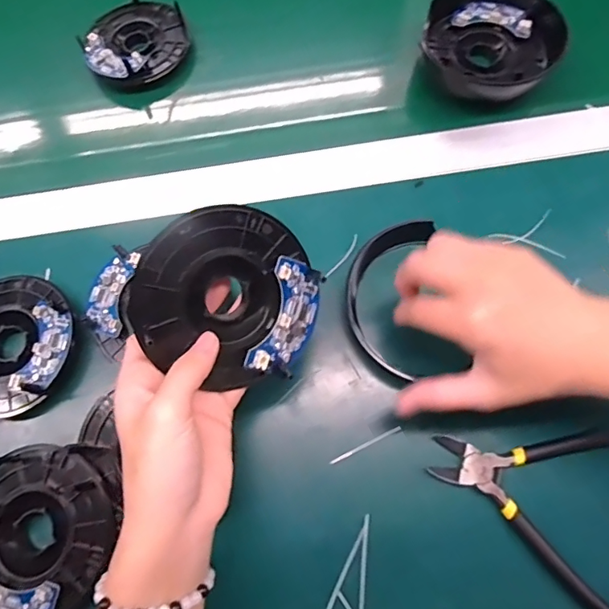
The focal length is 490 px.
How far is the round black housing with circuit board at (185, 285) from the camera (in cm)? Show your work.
Edge pixels: (120, 302), (319, 302)
Actual span ≈ 11.1 cm
Span in the image = 319 - 120 = 199 px
Depth = focal length · actual span / span in the image = 490 · 11.1 / 199 = 27.3 cm
